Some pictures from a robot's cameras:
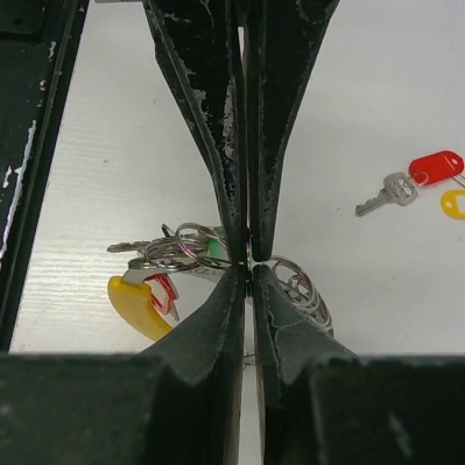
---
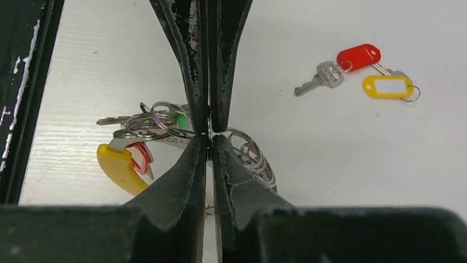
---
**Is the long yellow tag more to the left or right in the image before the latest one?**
Right

